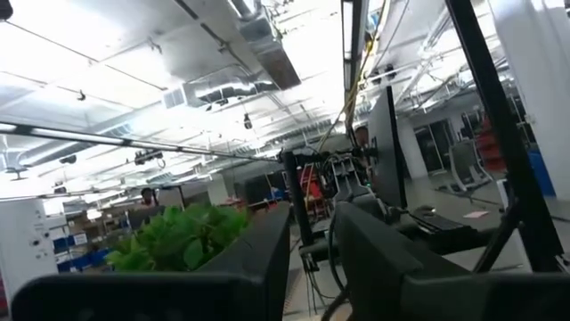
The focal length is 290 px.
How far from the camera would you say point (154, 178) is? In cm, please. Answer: 449.8
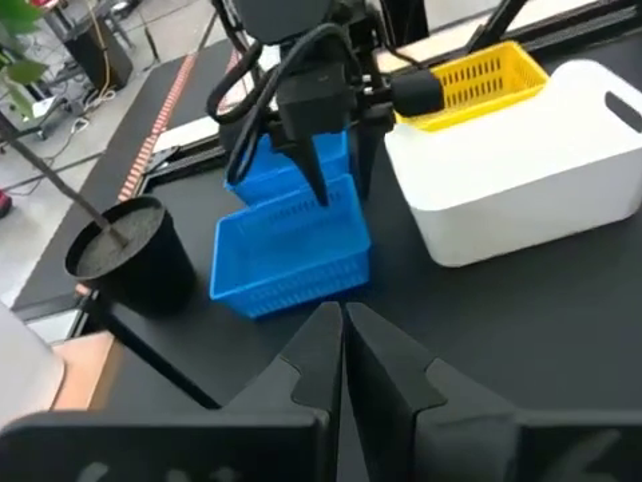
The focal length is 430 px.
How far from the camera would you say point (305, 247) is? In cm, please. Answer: 47.1
